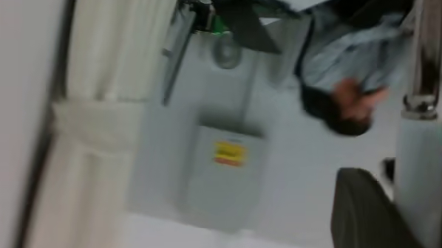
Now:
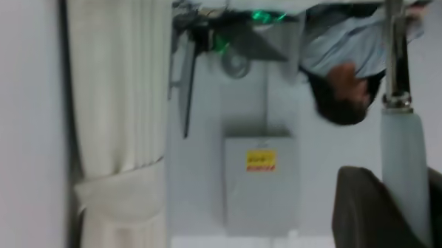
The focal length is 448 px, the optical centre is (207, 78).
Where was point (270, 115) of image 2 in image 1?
[248, 114]
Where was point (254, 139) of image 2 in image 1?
[227, 133]
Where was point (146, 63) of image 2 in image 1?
out of view
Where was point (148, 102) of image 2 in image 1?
[146, 39]
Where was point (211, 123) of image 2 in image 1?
[189, 107]
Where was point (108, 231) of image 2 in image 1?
[77, 153]
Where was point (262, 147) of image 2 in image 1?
[233, 142]
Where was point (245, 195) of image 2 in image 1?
[206, 184]
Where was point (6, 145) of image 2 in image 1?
[3, 25]
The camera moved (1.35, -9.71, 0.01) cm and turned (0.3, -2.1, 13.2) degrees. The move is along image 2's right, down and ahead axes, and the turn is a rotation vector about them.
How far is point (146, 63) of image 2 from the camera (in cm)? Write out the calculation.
In image 1: out of view, so can't triangulate
Depth ~ 87.8 cm
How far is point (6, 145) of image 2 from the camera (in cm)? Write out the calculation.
In image 1: (3, 25)
Lens distortion: small
With the camera's turn undone = (3, 25) rotated by (-0.3, 2.1, -13.2) degrees = (16, 74)
Disparity in y = 74 - 145 = -71 px
Pixels from centre = 74 - 78 = -4 px
Depth = (focal length * move down - pixels from centre * move ahead) / disparity = (448 * (-9.71) - (-4) * 0.01) / (-71) = (-4350.08 - (-0.04)) / (-71) = -4350.04 / (-71) = 61.3 cm
